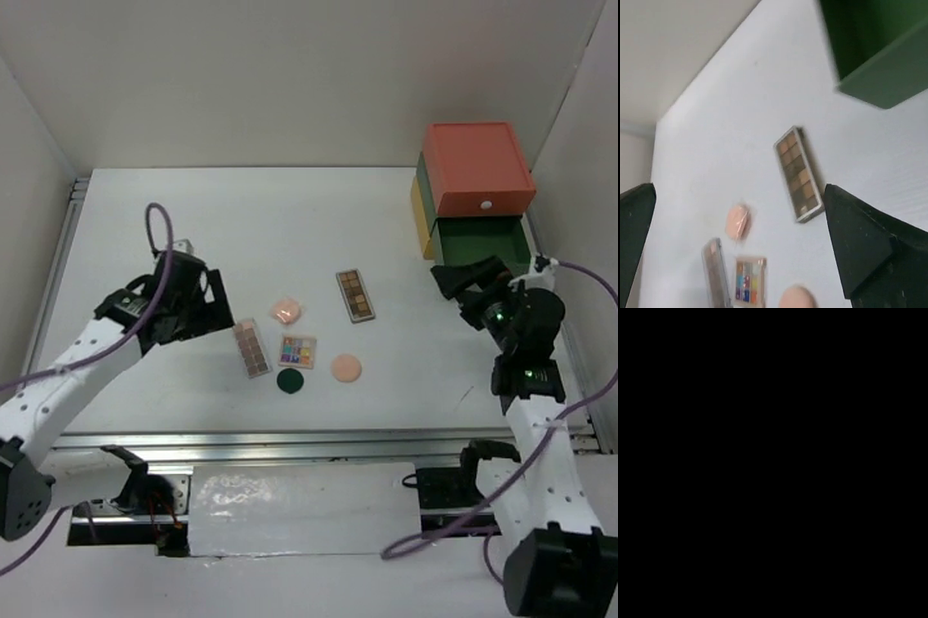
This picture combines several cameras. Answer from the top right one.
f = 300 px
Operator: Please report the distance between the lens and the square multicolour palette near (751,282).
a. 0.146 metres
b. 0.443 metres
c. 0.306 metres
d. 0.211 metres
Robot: b.
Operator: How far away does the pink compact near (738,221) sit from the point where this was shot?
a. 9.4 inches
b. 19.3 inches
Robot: b.
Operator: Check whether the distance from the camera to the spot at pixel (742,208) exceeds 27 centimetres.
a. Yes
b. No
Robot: a.
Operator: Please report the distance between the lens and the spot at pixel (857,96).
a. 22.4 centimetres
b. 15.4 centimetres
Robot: a.
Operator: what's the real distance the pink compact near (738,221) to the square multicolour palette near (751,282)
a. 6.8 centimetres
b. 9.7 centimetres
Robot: b.
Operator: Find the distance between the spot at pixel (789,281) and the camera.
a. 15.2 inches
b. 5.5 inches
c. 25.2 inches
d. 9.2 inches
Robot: a.
